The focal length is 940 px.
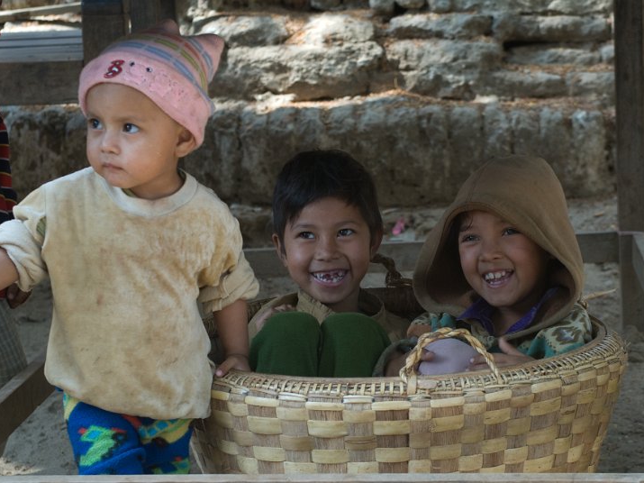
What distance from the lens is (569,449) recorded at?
1900 millimetres

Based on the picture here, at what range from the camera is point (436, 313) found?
2.49m

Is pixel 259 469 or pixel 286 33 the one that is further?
pixel 286 33

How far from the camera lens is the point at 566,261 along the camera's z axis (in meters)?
2.15

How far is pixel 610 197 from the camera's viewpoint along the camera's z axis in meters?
5.45

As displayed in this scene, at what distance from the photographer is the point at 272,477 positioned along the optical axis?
138 cm

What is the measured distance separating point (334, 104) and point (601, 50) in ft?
5.67

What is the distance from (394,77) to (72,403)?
4305 millimetres

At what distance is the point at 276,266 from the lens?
363 centimetres

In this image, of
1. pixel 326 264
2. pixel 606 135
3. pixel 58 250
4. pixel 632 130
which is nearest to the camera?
pixel 58 250

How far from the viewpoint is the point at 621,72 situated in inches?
146

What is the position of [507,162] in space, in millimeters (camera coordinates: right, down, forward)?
(456, -194, 2298)

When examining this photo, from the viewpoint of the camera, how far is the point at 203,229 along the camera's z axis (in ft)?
6.05

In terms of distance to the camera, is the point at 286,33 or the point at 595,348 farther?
the point at 286,33

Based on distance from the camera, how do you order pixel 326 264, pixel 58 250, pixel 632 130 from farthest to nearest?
pixel 632 130 > pixel 326 264 > pixel 58 250

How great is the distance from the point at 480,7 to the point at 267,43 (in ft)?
4.48

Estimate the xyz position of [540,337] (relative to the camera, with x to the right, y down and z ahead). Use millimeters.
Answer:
(499, 219, 2129)

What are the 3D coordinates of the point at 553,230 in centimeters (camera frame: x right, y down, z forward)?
(54, -3, 218)

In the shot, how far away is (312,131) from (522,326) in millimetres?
3352

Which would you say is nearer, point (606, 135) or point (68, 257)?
point (68, 257)

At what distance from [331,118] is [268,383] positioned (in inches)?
151

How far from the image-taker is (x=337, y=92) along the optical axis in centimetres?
579

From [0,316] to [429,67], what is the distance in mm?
3797
